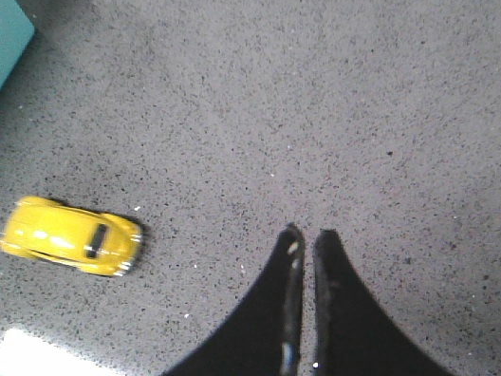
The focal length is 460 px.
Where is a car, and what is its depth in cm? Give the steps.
Position in the image: (99, 243)
Edges: (7, 221), (136, 252)
Span in pixels = sqrt((136 - 7)^2 + (252 - 221)^2) = 133 px
Real span ≈ 10.6 cm
Distance from the camera = focal length * real span / span in pixels = 460 * 10.6 / 133 = 36.7 cm
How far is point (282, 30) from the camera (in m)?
0.459
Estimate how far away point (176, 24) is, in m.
0.467
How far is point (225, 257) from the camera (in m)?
0.377
